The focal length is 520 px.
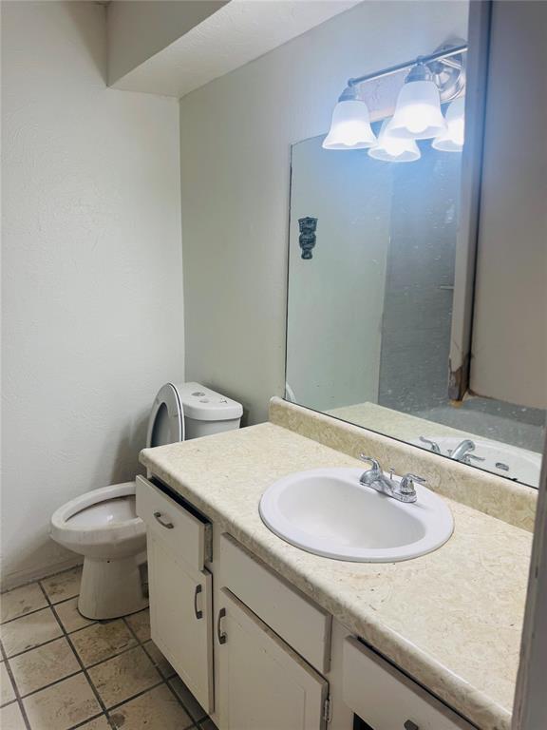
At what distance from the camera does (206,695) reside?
4.63 feet

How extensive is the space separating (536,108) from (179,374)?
2226 mm

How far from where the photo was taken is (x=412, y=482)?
1.27m

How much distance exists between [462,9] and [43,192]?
62.4 inches

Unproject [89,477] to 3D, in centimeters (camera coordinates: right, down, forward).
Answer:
(-83, 51, 233)

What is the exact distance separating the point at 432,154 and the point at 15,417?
71.7 inches

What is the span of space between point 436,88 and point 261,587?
3.95 ft

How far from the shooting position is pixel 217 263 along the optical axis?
7.04ft

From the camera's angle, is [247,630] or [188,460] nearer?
[247,630]

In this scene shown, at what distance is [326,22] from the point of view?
152cm

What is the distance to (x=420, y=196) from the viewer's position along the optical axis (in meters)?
1.34

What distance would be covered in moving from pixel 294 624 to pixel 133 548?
3.57ft

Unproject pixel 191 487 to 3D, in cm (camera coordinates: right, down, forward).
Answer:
(-21, 31, 132)

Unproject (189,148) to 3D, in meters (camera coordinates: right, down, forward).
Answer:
(-0.37, -0.94, 2.24)

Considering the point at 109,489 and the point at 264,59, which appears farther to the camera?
the point at 109,489

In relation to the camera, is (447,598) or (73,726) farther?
(73,726)

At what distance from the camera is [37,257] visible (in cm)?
205

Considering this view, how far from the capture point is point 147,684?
1708 mm

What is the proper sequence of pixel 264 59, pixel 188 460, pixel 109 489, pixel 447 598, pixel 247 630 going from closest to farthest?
pixel 447 598 → pixel 247 630 → pixel 188 460 → pixel 264 59 → pixel 109 489

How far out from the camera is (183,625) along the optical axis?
1.48 m

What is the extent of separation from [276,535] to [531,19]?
96 cm

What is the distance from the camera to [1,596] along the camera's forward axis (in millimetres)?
2146

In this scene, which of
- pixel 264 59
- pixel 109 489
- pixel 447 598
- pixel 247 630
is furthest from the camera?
pixel 109 489
